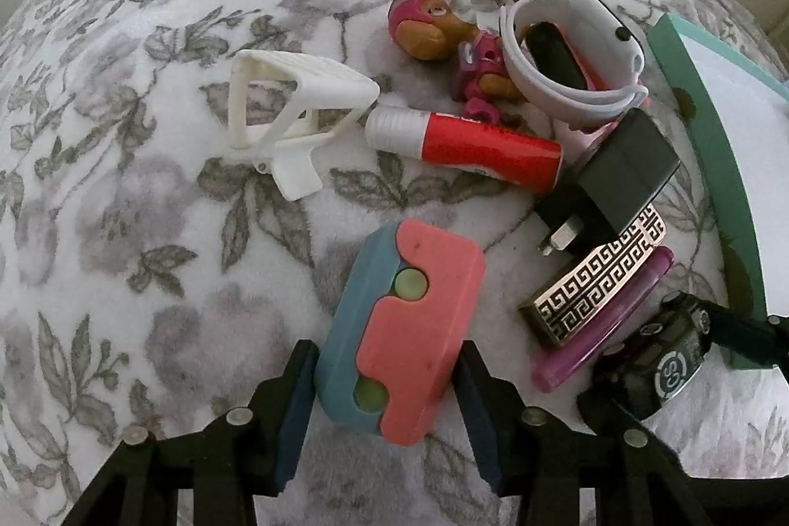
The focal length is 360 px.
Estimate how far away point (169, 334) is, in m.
0.123
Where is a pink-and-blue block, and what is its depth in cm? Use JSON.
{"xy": [404, 324], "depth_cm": 10.4}
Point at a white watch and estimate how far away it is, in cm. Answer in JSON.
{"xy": [575, 53], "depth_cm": 11.3}
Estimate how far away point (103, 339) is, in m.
0.121
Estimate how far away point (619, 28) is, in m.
0.082
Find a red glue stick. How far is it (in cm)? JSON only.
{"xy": [465, 146], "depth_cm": 12.0}
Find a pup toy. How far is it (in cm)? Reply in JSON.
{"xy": [454, 35], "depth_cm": 12.5}
